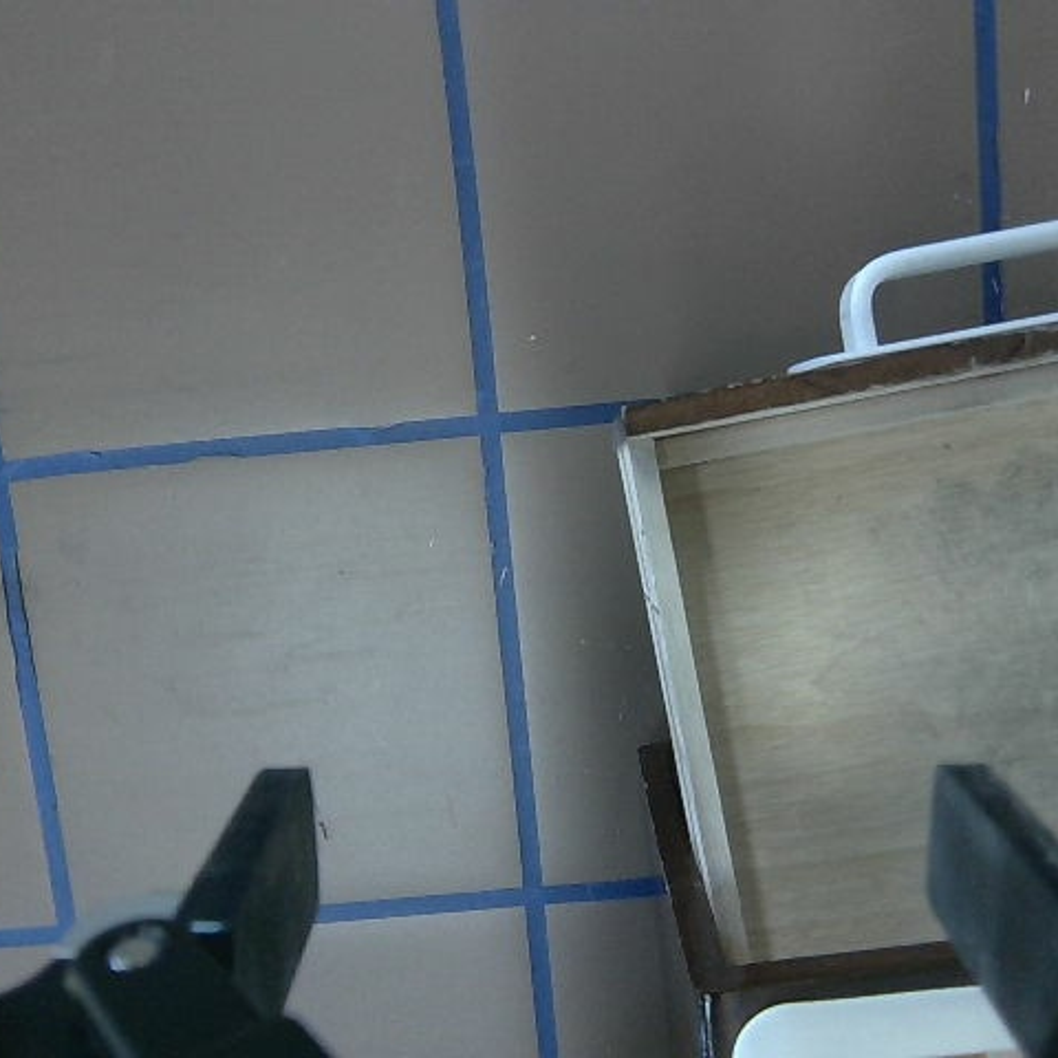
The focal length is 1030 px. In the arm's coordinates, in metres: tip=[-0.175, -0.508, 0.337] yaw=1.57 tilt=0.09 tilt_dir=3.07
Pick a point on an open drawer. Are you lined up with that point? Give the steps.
Open drawer: at (929, 664)
Where the gripper would land: (585, 523)
Gap right in the picture ≈ 0.122 m
Gap up in the picture ≈ -0.040 m
Picture right, in the arm's axes = (cos(yaw), sin(yaw)) = (cos(1.57), sin(1.57)) = (0.001, 1.000)
Picture up, in the arm's axes = (-sin(yaw), cos(yaw)) = (-1.000, 0.001)
Move = gap right · picture right + gap up · picture up = 0.122 · (0.001, 1.000) + (-0.040) · (-1.000, 0.001) = (0.040, 0.122) m
Goal = tip + move = (-0.175, -0.508) + (0.040, 0.122) = (-0.135, -0.386) m
Length of the move = √(0.040² + 0.122²) = 0.128 m
Lined up (within 0.02 m)? 0.128 ≥ 0.02, so no
